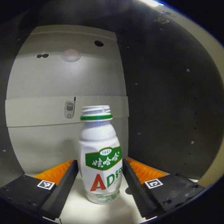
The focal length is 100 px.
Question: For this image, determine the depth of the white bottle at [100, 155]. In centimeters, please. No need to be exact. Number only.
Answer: 9

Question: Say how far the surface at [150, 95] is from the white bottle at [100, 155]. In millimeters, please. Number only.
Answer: 212

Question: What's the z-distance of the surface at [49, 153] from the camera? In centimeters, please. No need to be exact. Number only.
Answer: 21

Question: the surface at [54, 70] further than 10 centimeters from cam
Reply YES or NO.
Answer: YES.

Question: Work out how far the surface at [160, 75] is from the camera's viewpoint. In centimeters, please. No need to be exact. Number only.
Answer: 21

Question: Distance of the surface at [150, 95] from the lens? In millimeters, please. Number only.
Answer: 244

